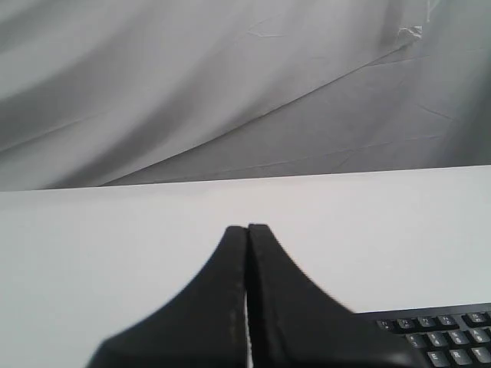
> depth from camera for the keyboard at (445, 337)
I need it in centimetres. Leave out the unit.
22
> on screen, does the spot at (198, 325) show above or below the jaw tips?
below
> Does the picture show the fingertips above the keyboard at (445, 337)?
yes
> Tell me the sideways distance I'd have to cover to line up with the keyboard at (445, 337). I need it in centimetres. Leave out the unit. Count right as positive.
+11
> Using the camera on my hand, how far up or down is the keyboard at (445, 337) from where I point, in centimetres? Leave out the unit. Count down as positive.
+10
